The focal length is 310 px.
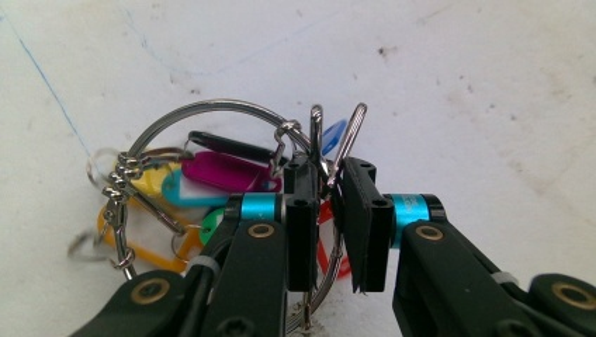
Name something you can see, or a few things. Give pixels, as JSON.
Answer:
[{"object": "large metal key ring", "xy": [212, 106]}]

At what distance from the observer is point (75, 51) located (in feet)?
0.540

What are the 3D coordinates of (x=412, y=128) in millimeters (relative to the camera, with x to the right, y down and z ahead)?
(65, -22, 171)

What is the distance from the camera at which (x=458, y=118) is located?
17.6 cm

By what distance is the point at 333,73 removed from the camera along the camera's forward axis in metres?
0.178

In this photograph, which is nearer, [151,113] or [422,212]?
[422,212]

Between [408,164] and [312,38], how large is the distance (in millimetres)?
95

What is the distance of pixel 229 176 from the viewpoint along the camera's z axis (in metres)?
0.128

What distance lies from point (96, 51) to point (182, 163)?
0.307 ft

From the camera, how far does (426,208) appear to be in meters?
0.079

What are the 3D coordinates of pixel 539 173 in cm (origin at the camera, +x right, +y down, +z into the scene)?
(13.6, 0.3, 17.0)

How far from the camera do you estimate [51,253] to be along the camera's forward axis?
0.129 metres

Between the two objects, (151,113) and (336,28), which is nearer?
(151,113)

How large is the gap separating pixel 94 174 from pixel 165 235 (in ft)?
0.172

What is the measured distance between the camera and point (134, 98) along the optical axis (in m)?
0.158

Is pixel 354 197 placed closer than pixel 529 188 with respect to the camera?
Yes

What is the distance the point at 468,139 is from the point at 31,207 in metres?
0.222

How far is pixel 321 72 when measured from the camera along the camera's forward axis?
17.7 cm
